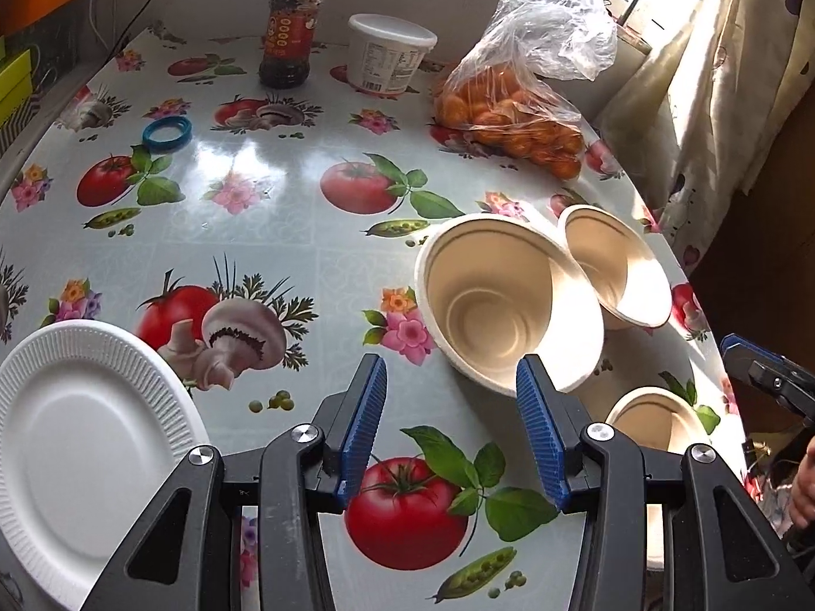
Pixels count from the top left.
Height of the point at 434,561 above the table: 0 mm
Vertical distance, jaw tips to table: 87 mm
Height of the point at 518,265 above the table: 31 mm
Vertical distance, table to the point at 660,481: 149 mm
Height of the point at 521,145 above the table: 22 mm
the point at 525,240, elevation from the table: 48 mm
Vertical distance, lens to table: 204 mm
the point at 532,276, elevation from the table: 29 mm
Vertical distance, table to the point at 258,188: 0 mm
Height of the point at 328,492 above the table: 121 mm
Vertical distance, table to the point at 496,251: 35 mm
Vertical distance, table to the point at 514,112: 51 mm
